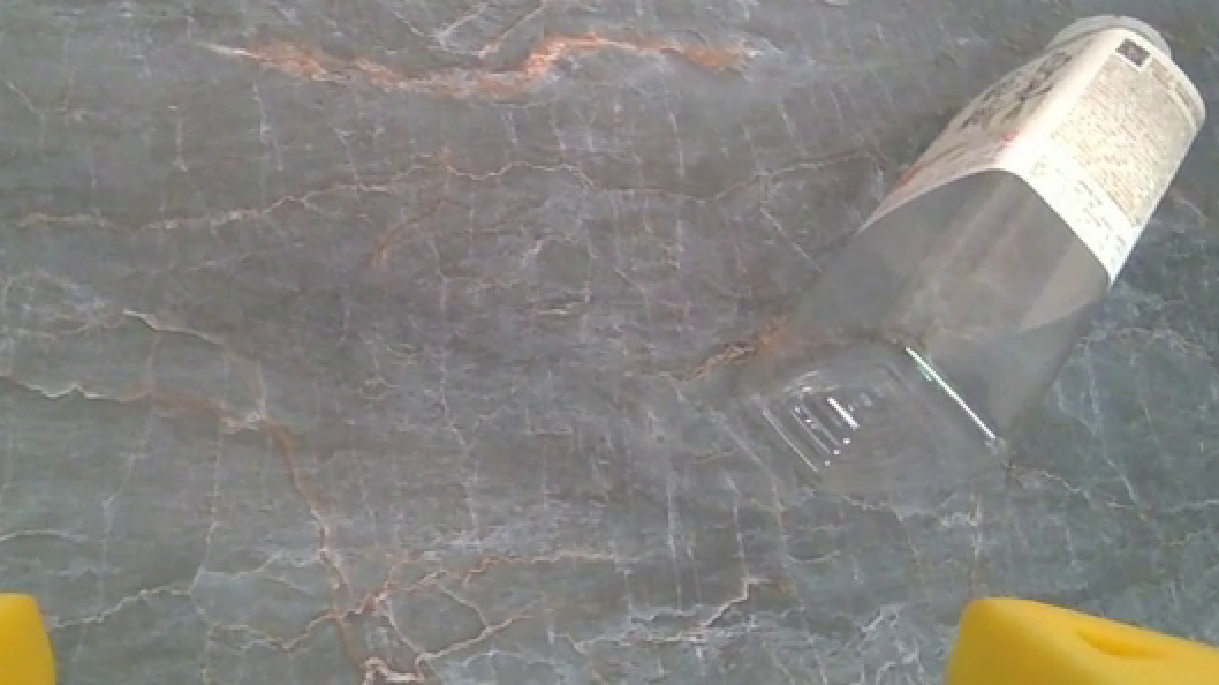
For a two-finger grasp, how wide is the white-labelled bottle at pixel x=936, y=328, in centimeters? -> Roughly 6.8 centimeters
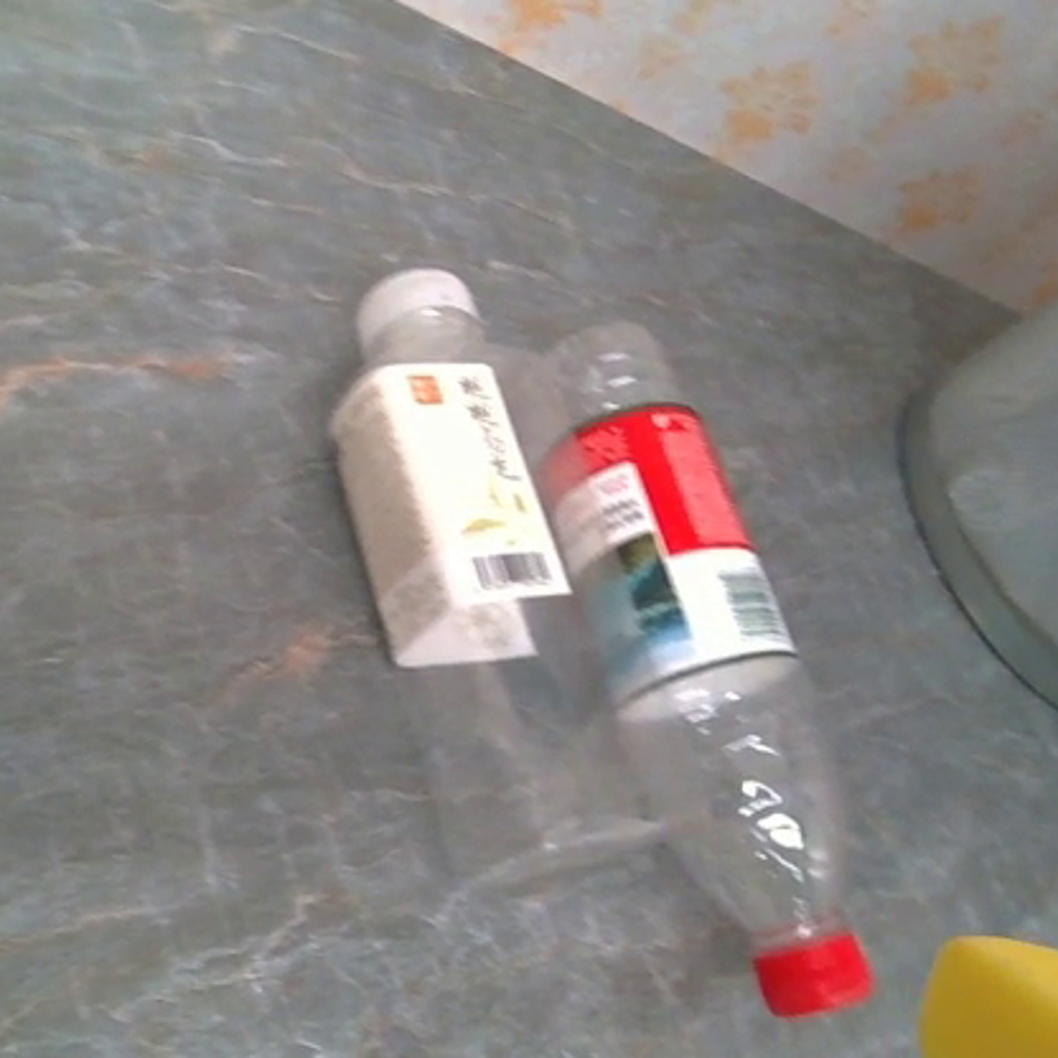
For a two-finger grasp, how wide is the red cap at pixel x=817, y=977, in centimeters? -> Roughly 1.8 centimeters
